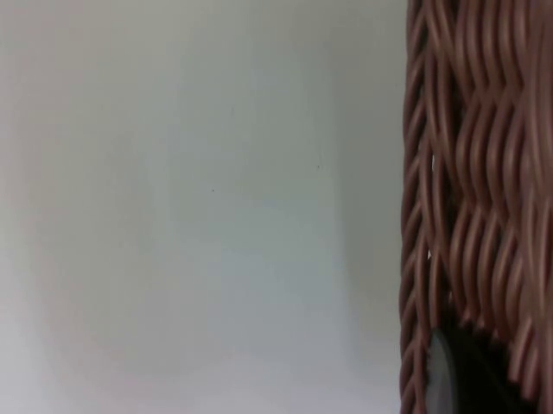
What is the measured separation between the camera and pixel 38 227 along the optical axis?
23.1 cm

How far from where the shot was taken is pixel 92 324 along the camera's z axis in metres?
0.242

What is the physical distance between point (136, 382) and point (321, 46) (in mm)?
195

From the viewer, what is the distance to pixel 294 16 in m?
0.276

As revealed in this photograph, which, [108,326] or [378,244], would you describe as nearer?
[108,326]

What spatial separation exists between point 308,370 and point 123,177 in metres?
0.142

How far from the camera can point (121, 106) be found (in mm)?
243

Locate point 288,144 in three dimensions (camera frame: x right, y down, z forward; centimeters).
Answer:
(0.4, -3.8, 27.8)

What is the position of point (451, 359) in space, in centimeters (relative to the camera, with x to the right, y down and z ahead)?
(3.9, 3.3, 12.3)

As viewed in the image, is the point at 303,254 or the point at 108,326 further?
the point at 303,254

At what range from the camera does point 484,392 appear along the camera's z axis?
114mm

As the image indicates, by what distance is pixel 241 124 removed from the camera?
0.877ft

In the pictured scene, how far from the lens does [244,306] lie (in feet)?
0.896

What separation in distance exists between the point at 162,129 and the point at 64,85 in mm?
45

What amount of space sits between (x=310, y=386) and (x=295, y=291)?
0.054 m

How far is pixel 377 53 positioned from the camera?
0.980 ft
